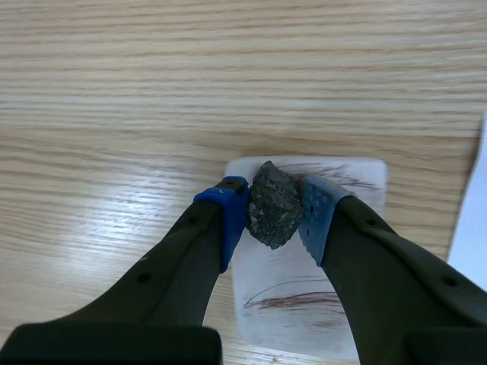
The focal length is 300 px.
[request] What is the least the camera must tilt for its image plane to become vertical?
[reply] Around 65°
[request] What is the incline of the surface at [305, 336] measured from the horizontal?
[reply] Around 1°
